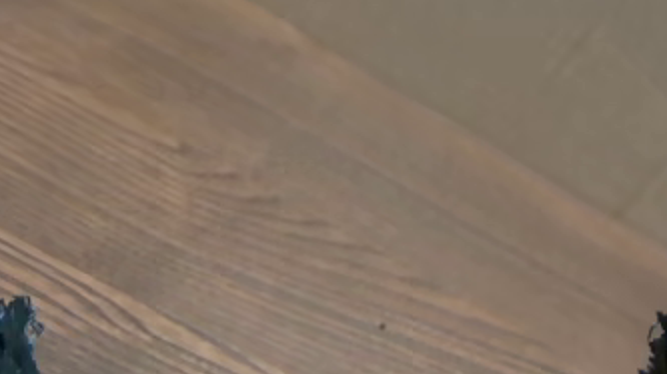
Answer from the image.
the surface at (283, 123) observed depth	476 mm
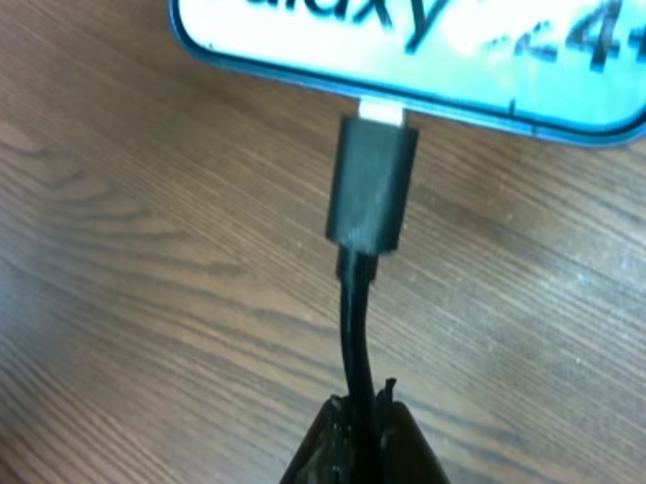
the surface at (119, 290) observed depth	352 mm
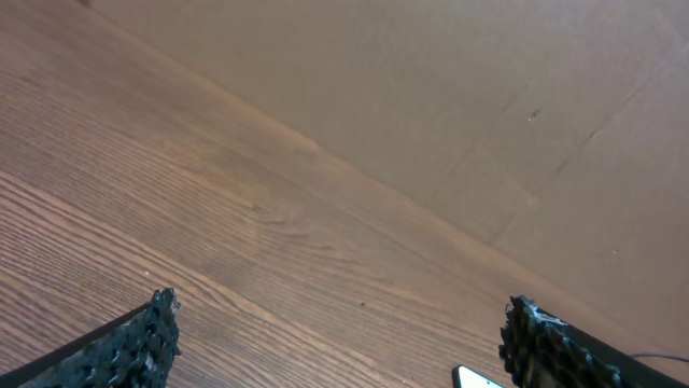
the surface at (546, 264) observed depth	671 mm
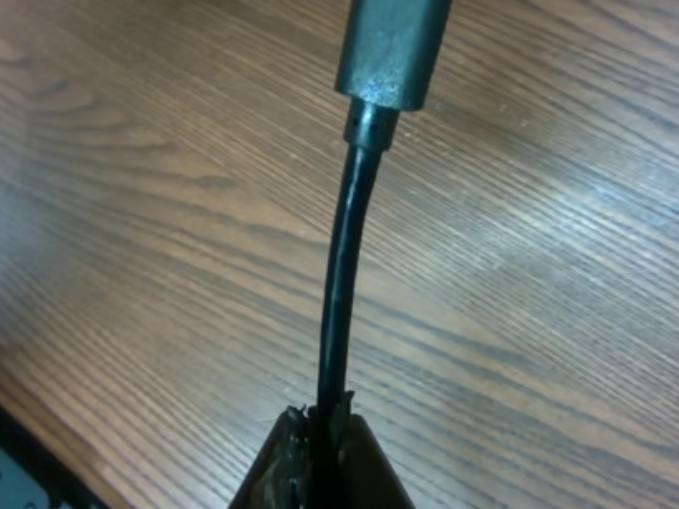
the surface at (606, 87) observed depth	248 mm
